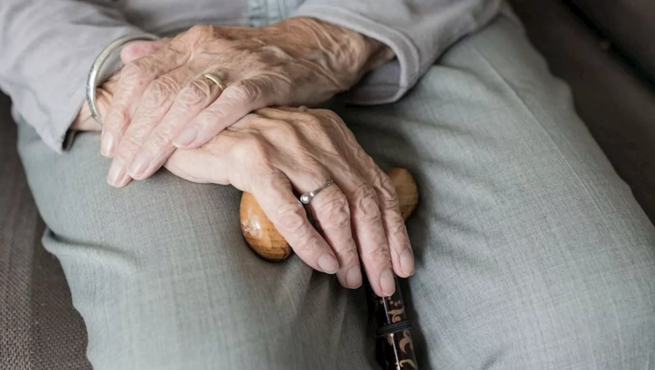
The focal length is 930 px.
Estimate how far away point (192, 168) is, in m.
0.621
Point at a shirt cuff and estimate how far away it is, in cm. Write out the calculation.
Pixel: (70, 94)
Endpoints: (38, 132), (127, 26)
Span in the image = √((127 − 38)² + (132 − 26)²) = 138 px
Real span ≈ 10.0 cm
Distance from the camera = focal length × real span / span in the image = 930 × 10.0 / 138 = 67.4 cm
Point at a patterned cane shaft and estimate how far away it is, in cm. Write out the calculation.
Pixel: (393, 333)
Endpoints: (396, 279), (399, 369)
Span in the image = √((399 − 396)² + (369 − 279)²) = 90 px
Real span ≈ 6.2 cm
Distance from the camera = focal length × real span / span in the image = 930 × 6.2 / 90 = 64.1 cm
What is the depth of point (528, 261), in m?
0.618
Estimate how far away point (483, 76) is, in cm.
72.7
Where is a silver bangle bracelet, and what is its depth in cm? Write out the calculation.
Pixel: (99, 68)
Endpoints: (86, 102), (129, 35)
Span in the image = √((129 − 86)² + (102 − 35)²) = 80 px
Real span ≈ 5.7 cm
Distance from the camera = focal length × real span / span in the image = 930 × 5.7 / 80 = 66.3 cm
